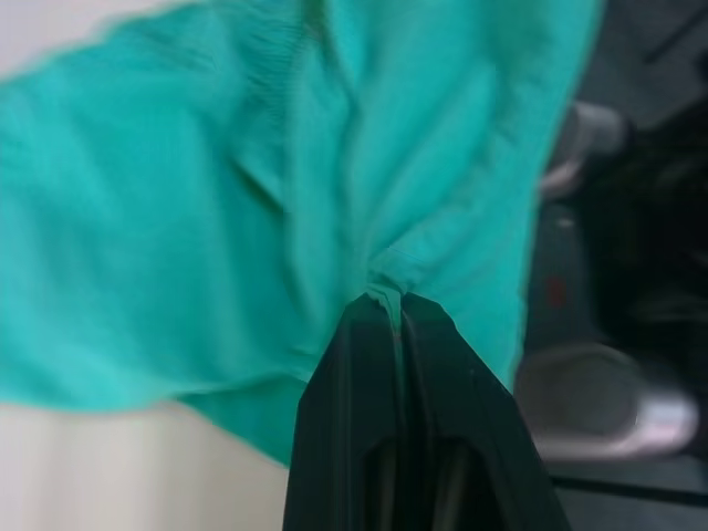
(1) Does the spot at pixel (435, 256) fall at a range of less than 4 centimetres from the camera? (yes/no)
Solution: No.
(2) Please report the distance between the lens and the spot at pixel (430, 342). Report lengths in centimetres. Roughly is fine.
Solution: 7 centimetres.
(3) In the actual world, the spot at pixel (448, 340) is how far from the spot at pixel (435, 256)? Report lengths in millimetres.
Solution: 27 millimetres.
